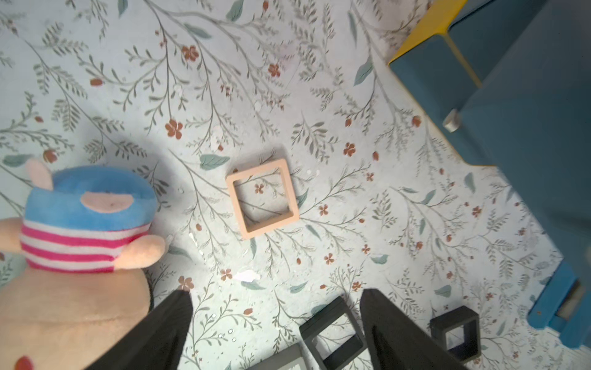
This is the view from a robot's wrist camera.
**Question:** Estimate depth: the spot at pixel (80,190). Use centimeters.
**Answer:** Roughly 14.7 centimeters.

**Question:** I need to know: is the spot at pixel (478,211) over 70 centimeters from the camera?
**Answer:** No.

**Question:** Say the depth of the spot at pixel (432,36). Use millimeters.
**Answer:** Roughly 192 millimeters.

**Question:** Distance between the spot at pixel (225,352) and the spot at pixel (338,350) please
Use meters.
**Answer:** Roughly 0.150 meters.

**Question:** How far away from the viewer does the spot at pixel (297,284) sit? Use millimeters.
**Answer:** Roughly 263 millimeters.

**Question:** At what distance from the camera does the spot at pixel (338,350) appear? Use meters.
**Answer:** Roughly 0.282 meters.

